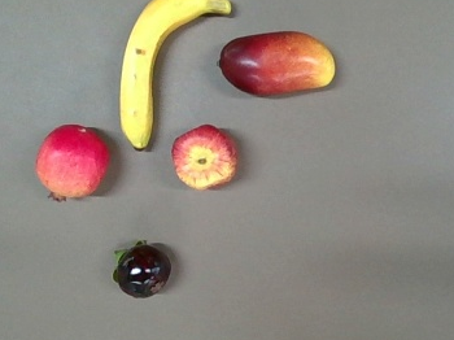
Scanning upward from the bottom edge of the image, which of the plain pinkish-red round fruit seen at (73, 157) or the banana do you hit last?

the banana

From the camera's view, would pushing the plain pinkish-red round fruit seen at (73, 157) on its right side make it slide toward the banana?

no

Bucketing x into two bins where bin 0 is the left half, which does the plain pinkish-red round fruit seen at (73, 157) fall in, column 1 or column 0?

column 0

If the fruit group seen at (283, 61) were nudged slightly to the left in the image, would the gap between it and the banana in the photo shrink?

yes

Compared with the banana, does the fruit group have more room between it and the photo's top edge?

yes

